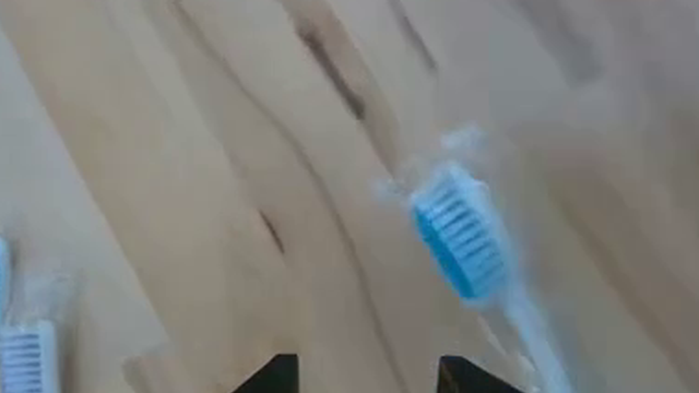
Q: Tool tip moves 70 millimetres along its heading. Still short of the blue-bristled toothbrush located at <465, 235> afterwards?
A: no
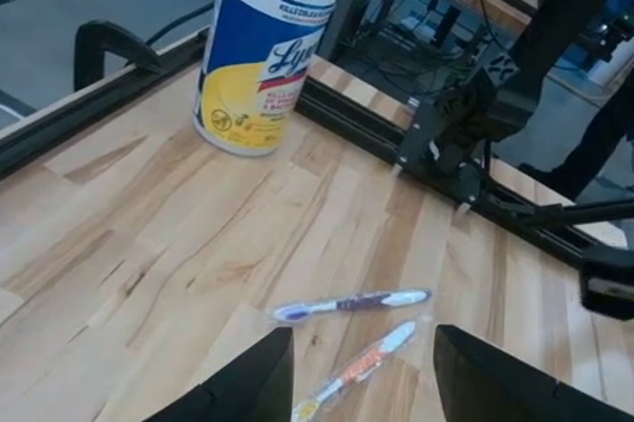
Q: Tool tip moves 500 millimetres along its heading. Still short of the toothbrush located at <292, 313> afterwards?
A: no
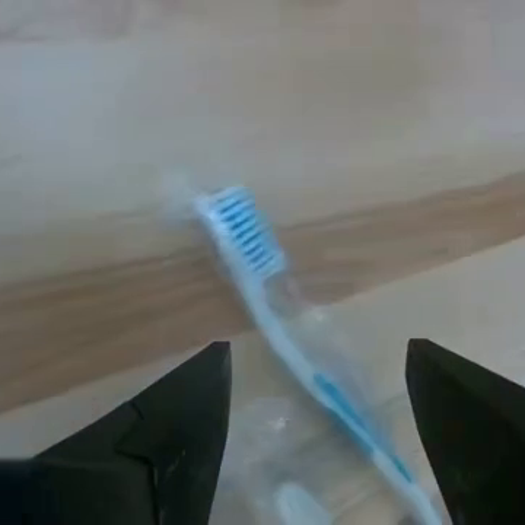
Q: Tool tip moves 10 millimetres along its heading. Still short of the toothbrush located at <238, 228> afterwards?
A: yes
